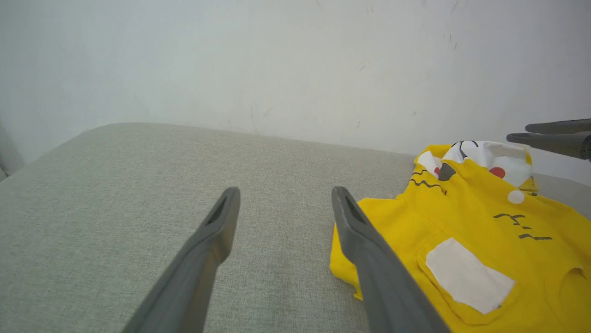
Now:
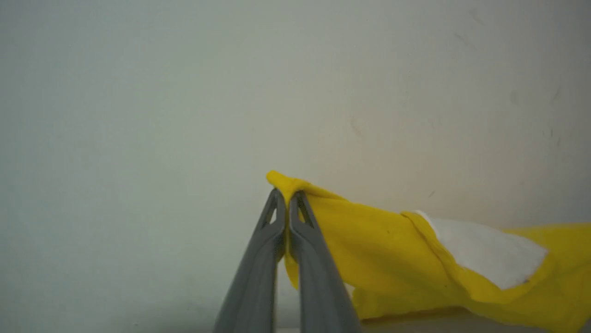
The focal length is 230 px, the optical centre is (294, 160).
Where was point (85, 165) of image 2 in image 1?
out of view
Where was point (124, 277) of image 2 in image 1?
[142, 102]
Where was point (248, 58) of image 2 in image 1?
out of view
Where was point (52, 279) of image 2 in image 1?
[86, 98]
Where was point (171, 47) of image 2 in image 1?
out of view
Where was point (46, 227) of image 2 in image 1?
[90, 49]
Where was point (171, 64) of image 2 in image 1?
out of view
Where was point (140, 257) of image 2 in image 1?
[156, 84]
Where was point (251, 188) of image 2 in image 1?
[239, 33]
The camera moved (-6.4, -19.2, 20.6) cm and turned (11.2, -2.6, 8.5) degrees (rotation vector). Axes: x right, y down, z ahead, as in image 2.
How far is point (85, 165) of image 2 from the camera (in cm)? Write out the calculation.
Match in image 1: out of view, so can't triangulate
Depth by eye ~ 31.0 cm
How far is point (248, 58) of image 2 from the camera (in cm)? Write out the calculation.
Match in image 1: out of view, so can't triangulate
Depth by eye ~ 25.9 cm
